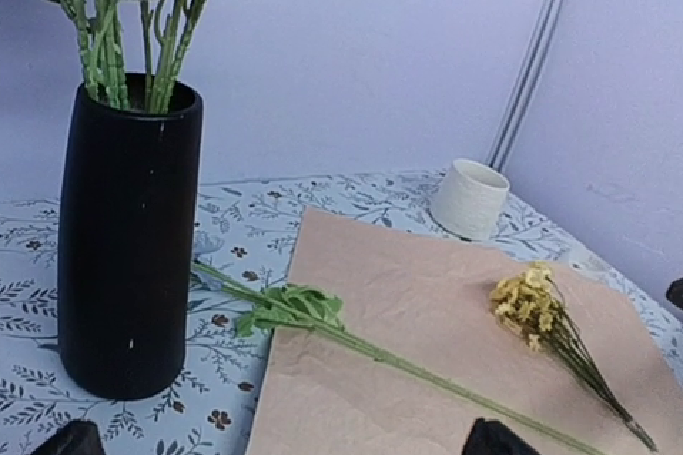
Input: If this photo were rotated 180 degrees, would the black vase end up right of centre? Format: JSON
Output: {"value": "yes"}
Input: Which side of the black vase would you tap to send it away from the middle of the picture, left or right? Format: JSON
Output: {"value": "right"}
